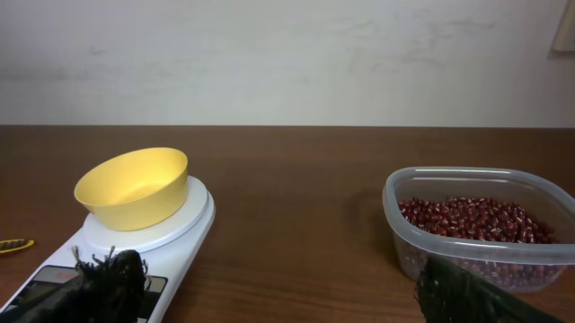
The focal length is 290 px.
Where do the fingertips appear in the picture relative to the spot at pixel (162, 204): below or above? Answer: Below
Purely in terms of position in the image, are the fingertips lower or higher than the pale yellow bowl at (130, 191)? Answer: Lower
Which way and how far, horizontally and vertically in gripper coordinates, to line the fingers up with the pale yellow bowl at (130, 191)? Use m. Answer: 0.198 m left and 0.117 m down
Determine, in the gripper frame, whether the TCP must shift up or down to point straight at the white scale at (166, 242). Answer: Down
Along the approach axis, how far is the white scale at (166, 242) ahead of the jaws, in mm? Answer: Roughly 169 mm
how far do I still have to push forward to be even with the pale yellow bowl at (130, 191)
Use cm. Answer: Roughly 24.6 cm
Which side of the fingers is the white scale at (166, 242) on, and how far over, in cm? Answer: 12.5 cm left
